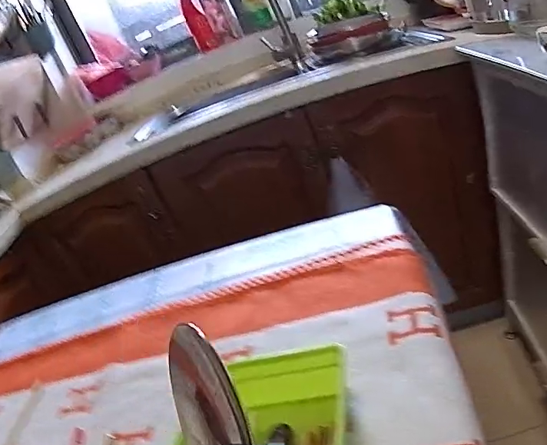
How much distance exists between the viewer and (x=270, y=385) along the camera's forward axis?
0.346 m

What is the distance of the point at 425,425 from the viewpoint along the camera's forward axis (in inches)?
11.30

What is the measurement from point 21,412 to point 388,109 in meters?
0.869

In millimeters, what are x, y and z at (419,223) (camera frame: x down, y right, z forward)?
(-8, 342, 1078)

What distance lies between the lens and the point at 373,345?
14.82 inches

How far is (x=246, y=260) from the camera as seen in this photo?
1.940 ft

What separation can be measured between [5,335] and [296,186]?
66.7 cm

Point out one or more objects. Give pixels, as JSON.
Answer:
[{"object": "metal spoon", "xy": [205, 413]}]

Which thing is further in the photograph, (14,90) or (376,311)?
(14,90)

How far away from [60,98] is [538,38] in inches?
51.76

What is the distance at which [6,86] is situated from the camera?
1104 mm

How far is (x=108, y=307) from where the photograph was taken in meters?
0.615

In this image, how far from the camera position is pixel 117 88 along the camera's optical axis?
4.881ft

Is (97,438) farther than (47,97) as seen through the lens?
No

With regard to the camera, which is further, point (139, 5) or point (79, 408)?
point (139, 5)

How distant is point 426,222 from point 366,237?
59.1cm

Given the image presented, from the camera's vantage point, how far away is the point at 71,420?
419mm

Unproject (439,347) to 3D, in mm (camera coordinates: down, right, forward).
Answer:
(95, 133, 349)
